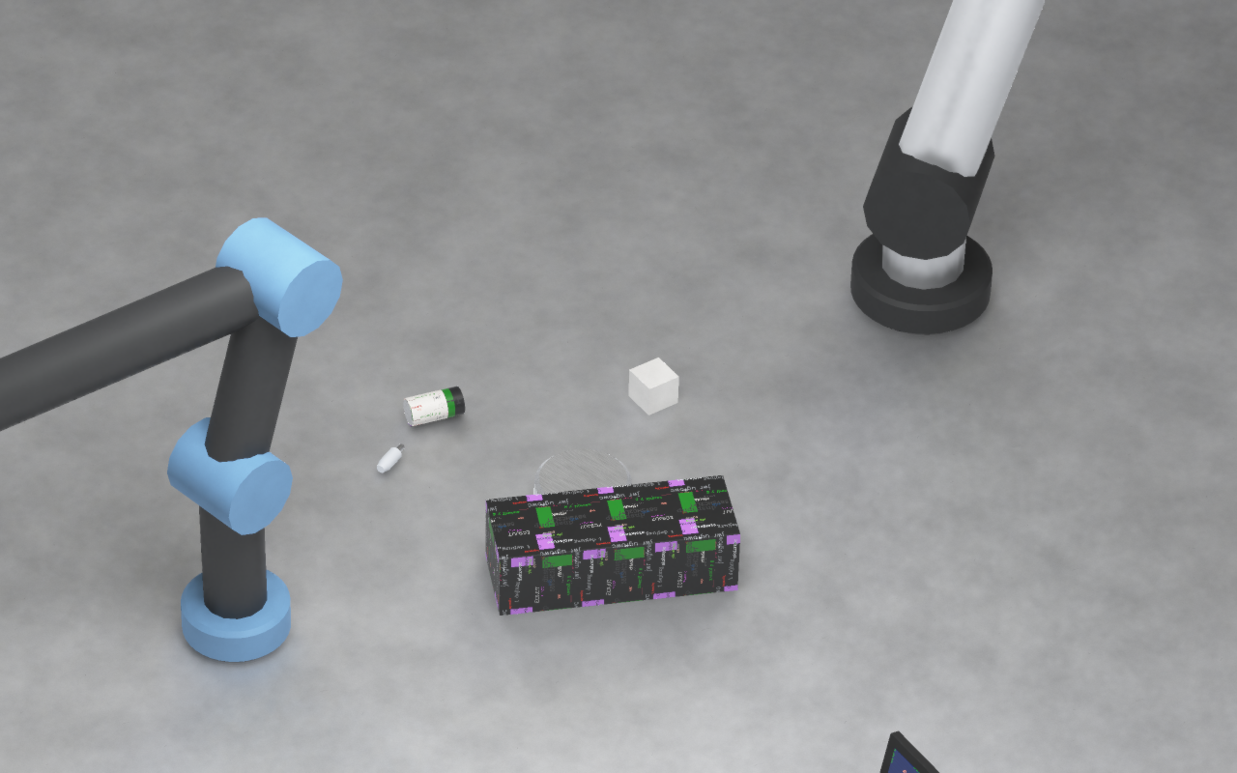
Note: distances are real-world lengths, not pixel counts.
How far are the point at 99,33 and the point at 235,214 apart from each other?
32.3cm

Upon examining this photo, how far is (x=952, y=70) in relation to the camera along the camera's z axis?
4.047m

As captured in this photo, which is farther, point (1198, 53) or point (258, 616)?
point (1198, 53)

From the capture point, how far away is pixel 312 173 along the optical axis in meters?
4.377

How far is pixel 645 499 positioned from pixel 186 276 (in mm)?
568

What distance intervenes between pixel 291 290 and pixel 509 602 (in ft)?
1.298

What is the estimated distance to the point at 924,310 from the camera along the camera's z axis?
4190 millimetres

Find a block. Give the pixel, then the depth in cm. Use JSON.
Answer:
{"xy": [653, 386], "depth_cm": 410.0}

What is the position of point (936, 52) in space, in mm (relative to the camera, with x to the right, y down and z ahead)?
(282, -296, 4066)

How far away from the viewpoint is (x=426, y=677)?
3.855 meters

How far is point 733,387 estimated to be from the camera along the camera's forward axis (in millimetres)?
4150

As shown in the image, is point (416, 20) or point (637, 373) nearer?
point (637, 373)

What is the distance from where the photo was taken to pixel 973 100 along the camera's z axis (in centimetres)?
405.9

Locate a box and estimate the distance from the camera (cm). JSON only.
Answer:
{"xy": [612, 545], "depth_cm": 388.7}

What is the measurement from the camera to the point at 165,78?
14.721 ft

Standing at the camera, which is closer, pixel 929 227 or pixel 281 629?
pixel 281 629

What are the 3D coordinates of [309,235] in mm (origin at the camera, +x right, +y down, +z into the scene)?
(-290, -142, 4305)

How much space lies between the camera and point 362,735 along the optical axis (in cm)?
380.1

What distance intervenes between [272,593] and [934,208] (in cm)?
71.1
